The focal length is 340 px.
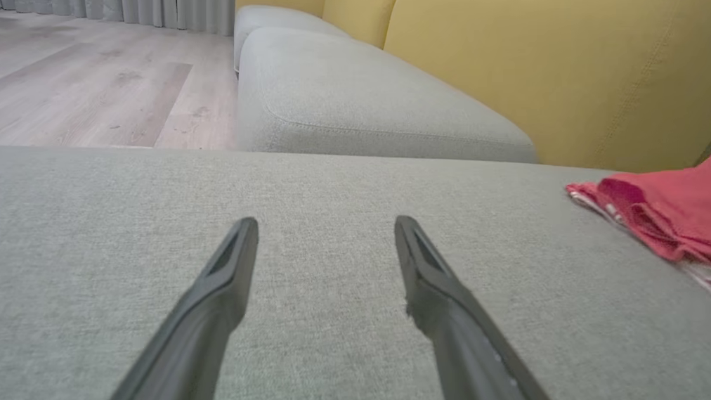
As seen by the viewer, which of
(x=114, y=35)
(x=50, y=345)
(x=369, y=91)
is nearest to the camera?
(x=50, y=345)

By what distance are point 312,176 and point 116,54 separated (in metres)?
2.230

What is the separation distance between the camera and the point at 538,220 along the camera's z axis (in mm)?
280

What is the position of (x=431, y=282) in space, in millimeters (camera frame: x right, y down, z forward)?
(17, 19, 81)

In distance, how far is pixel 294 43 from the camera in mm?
980

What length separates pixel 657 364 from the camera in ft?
0.575

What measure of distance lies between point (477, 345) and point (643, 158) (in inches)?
31.59

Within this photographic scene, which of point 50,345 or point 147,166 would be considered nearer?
point 50,345

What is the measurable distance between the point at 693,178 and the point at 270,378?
1.285ft

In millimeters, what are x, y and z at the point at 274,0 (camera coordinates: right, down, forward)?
(-584, -1444, 2405)

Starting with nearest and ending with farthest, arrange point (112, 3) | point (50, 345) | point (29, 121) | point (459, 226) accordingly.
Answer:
point (50, 345) < point (459, 226) < point (29, 121) < point (112, 3)

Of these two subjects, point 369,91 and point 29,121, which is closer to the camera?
point 369,91

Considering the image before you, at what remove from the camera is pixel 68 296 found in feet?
0.438

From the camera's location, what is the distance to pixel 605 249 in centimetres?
26.0

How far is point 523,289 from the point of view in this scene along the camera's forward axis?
201 millimetres

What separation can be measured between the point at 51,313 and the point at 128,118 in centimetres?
129.1

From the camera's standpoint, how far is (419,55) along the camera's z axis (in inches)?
47.86

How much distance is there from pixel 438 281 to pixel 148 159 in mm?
268

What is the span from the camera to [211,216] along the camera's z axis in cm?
20.1

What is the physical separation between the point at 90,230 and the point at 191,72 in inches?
76.71

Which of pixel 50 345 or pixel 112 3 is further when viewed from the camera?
pixel 112 3

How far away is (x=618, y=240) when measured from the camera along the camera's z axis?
28.0 cm

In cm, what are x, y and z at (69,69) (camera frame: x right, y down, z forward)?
(-136.0, -62.6, 147.3)
